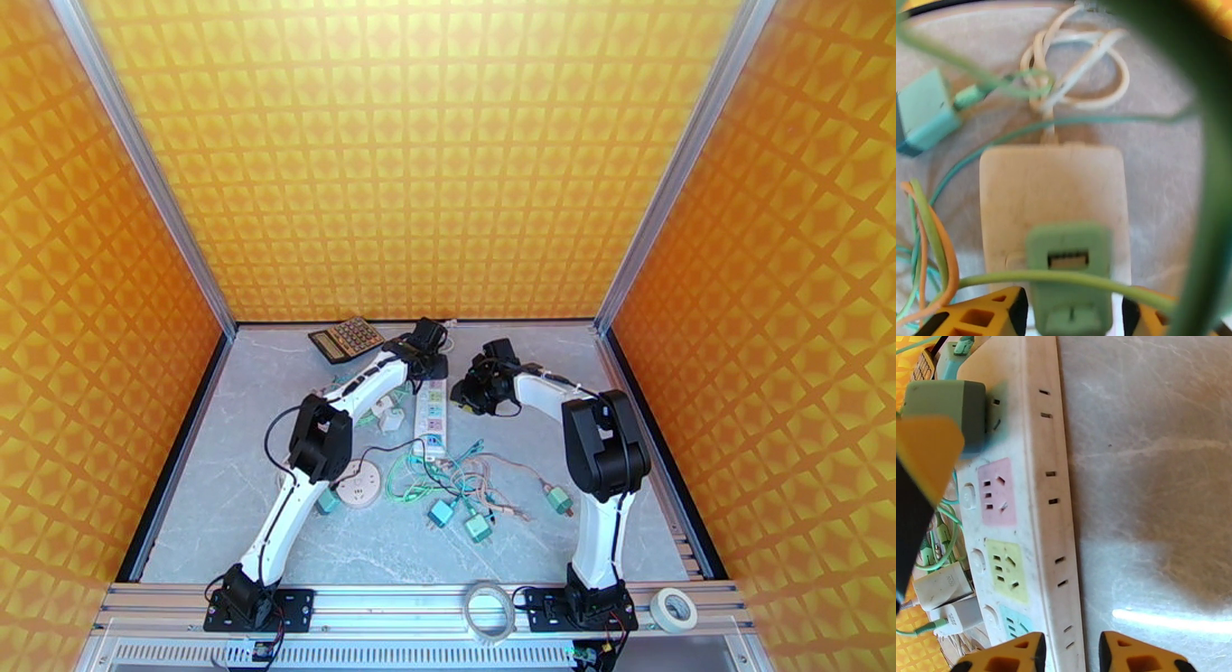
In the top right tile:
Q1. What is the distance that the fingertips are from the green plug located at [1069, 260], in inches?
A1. That's about 0.8 in.

